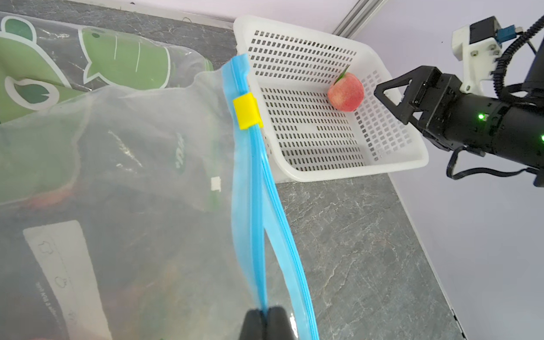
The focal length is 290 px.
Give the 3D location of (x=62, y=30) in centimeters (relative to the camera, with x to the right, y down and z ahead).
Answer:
(-22.2, -13.9, 29.2)

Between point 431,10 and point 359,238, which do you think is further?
point 431,10

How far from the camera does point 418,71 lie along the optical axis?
0.34 m

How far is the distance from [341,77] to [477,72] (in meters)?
0.27

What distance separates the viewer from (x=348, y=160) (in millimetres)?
587

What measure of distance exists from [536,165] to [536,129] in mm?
32

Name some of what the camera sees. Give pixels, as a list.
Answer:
- yellow slider (246, 110)
- zip-top bag (130, 174)

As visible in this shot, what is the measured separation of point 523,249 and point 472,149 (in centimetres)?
32.1

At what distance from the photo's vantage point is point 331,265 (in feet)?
1.53

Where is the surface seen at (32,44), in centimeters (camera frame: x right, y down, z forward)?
(-24.4, -11.9, 27.9)

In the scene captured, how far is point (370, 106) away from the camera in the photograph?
613mm

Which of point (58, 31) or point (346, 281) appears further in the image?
point (346, 281)

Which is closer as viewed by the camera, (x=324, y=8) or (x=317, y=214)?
(x=317, y=214)

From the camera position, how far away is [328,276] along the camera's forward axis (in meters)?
0.46

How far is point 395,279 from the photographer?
526 mm

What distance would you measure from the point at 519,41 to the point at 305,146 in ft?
1.04

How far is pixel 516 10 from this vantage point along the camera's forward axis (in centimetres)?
50.5

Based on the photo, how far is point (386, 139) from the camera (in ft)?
1.93
